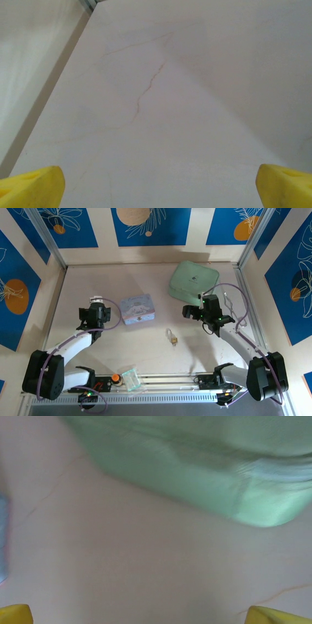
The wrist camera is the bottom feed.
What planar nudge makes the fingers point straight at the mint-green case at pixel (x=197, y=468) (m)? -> You'd go 0.043 metres right and 0.048 metres up.
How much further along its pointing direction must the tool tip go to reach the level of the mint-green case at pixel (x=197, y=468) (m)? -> Looks like 0.097 metres.
